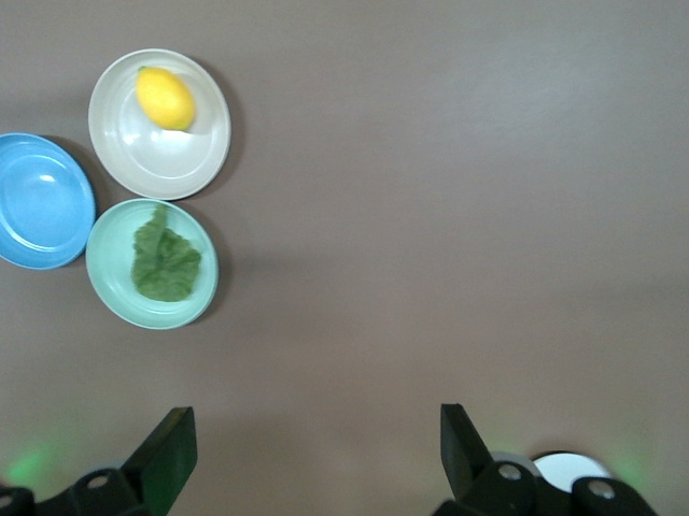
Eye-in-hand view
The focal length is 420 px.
In camera coordinates, the lettuce located at (165, 263) has a depth of 0.607 m.
In camera coordinates, the surface at (111, 22) has a depth of 0.556 m.
In camera coordinates, the lemon located at (165, 99) has a depth of 0.516 m.
In camera coordinates, the surface at (498, 229) has a depth of 0.580 m.
In camera coordinates, the surface at (521, 192) has a depth of 0.567 m.
In camera coordinates, the surface at (118, 386) has a depth of 0.682 m.
The range from the camera to the surface at (419, 146) is 0.564 m.
In this image, the depth of the surface at (391, 312) is roughly 0.619 m.
